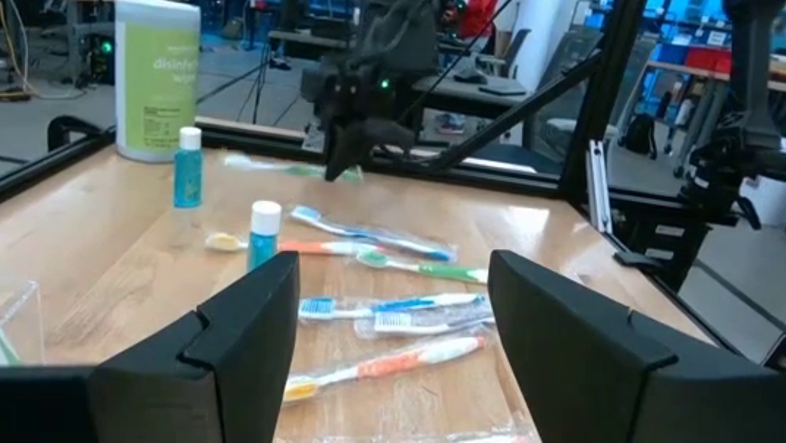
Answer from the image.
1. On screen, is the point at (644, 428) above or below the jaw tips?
below
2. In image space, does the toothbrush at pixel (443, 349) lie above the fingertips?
no
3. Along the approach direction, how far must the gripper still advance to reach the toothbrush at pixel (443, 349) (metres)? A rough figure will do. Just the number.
0.21
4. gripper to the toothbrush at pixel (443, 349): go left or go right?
right
